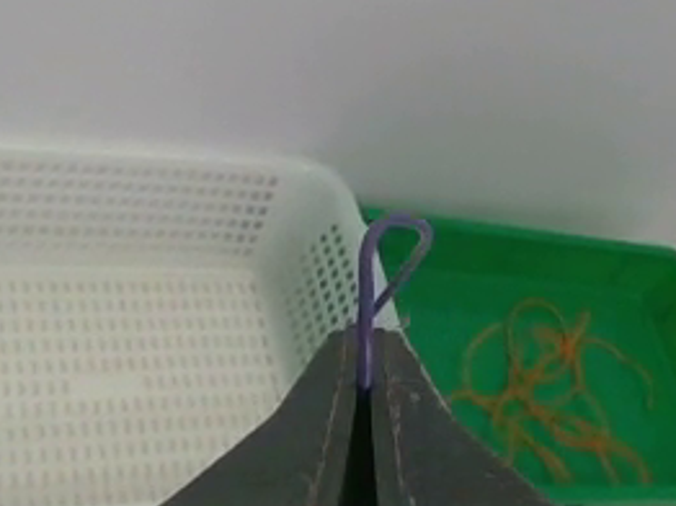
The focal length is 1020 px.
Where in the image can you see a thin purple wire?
(372, 277)

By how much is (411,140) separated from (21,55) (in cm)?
29.9

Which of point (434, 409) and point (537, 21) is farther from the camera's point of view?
point (537, 21)

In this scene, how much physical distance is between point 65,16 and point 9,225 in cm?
17.6

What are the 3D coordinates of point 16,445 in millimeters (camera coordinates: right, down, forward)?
(-203, 121, 649)

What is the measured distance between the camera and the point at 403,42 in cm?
68.2

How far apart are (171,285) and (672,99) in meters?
0.43

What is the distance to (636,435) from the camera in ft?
2.83

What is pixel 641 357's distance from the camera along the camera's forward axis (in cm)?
92.0

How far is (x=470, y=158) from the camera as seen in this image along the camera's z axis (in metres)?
0.82

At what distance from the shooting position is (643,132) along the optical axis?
85.1cm

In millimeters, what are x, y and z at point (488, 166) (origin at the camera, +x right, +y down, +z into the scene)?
(126, -72, 837)

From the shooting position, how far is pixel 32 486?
0.64 m

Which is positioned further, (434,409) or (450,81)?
(450,81)

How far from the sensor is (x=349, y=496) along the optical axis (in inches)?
3.68

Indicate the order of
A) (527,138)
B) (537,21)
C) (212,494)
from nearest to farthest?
(212,494) < (537,21) < (527,138)

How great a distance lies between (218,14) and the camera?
61.8 cm

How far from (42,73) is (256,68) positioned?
0.14m
